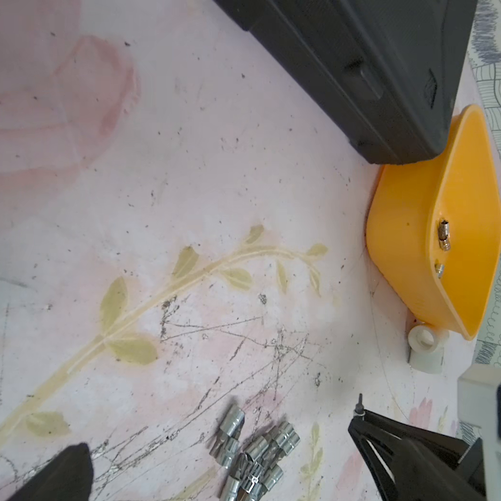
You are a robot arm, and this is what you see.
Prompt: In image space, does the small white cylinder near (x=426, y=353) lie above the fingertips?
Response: Yes.

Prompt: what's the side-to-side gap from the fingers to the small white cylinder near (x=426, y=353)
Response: Right by 0.230 m.

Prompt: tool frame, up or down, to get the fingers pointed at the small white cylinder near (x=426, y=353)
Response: Down.

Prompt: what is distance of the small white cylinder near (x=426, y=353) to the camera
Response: 0.403 m.

